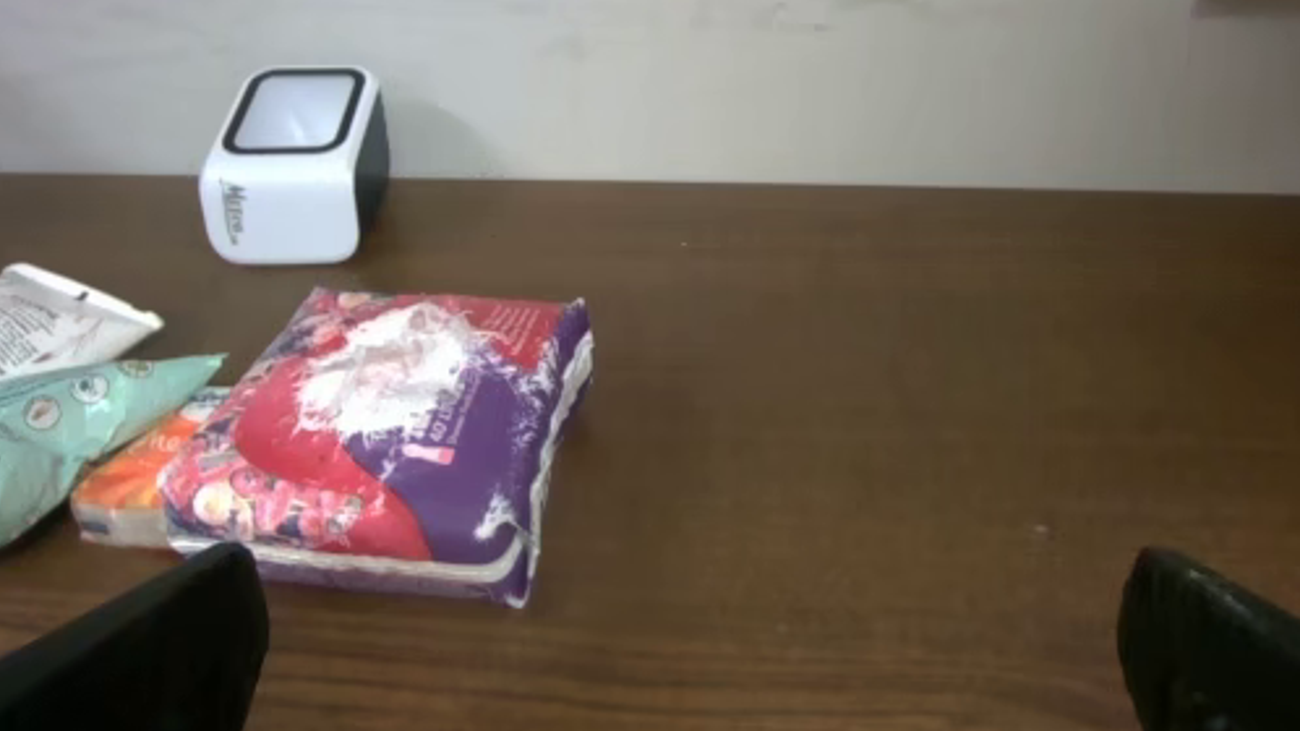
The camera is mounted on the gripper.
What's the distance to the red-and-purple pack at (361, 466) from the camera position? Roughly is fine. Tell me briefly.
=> The z-distance from the camera to the red-and-purple pack at (361, 466) is 0.27 meters.
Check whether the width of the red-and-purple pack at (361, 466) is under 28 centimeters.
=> Yes
